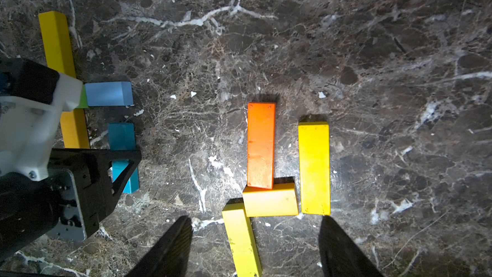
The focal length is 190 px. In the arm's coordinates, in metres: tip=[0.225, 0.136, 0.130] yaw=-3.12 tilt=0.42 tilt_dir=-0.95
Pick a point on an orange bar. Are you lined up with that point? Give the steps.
Orange bar: at (261, 144)
Spot straight below the gripper: (281, 149)
Gap right in the image ≈ -0.020 m
Gap up in the image ≈ 0.008 m
Image right, in the arm's axes = (cos(yaw), sin(yaw)) = (cos(-3.12), sin(-3.12)) = (-1.000, -0.022)
Image up, in the arm's axes = (-sin(yaw), cos(yaw)) = (0.022, -1.000)
Move = gap right · image right + gap up · image up = -0.020 · (-1.000, -0.022) + 0.008 · (0.022, -1.000) = (0.020, -0.008) m
New position = tip + move = (0.225, 0.136) + (0.020, -0.008) = (0.245, 0.128) m
Distance to move = √(0.020² + (-0.008)²) = 0.022 m
Lined up (within 0.02 m)? 0.022 ≥ 0.02, so no
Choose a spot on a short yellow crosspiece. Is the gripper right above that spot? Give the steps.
Short yellow crosspiece: at (269, 200)
Spot straight below the gripper: (281, 149)
Gap right in the image ≈ -0.010 m
Gap up in the image ≈ -0.051 m
Image right, in the arm's axes = (cos(yaw), sin(yaw)) = (cos(-3.12), sin(-3.12)) = (-1.000, -0.022)
Image up, in the arm's axes = (-sin(yaw), cos(yaw)) = (0.022, -1.000)
Move = gap right · image right + gap up · image up = -0.010 · (-1.000, -0.022) + (-0.051) · (0.022, -1.000) = (0.009, 0.051) m
New position = tip + move = (0.225, 0.136) + (0.009, 0.051) = (0.234, 0.187) m
Distance to move = √(0.009² + 0.051²) = 0.052 m
Lined up (within 0.02 m)? 0.052 ≥ 0.02, so no
